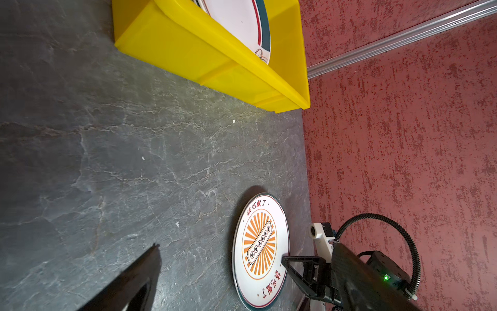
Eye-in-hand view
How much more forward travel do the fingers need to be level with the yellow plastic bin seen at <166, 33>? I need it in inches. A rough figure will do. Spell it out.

Four inches

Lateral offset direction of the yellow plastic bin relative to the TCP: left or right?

Left

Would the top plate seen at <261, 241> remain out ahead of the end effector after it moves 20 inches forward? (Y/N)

N

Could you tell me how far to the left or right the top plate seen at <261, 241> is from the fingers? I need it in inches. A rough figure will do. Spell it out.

One inch to the right

